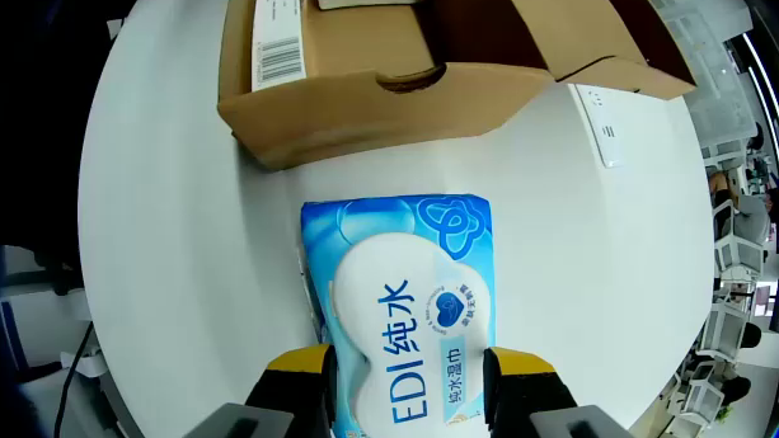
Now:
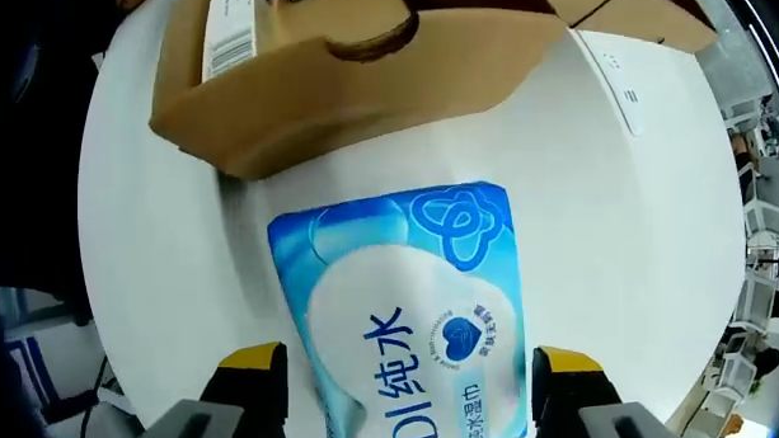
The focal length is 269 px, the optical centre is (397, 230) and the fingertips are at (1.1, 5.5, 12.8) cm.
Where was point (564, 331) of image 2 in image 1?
[528, 332]
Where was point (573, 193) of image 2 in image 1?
[547, 212]
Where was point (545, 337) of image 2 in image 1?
[511, 333]
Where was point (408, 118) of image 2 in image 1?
[419, 135]
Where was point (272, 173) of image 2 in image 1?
[296, 165]
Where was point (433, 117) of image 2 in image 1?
[438, 136]
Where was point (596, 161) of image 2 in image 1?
[570, 187]
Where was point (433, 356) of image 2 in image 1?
[428, 321]
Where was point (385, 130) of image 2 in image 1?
[399, 142]
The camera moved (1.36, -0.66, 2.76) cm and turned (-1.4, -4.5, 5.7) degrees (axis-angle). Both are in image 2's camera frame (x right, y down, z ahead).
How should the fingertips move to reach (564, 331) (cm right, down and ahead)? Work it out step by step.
Match in image 1: (528, 332)
Lens distortion: too large to triangulate
Estimated depth ≈ 15.6 cm
Right of the camera ≈ 12.0 cm
Down from the camera ≈ 7.3 cm
Offset = (right, down, depth) - fingertips = (12.0, 7.3, 15.6) - (1.1, 5.5, 12.8) = (10.9, 1.8, 2.8) cm
Between the fingers? no
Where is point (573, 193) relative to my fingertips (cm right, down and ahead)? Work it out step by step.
Match in image 1: (547, 212)
Lens distortion: too large to triangulate
Estimated depth ≈ 15.9 cm
Right of the camera ≈ 12.4 cm
Down from the camera ≈ -2.6 cm
Offset = (right, down, depth) - fingertips = (12.4, -2.6, 15.9) - (1.1, 5.5, 12.8) = (11.3, -8.1, 3.1) cm
Between the fingers? no
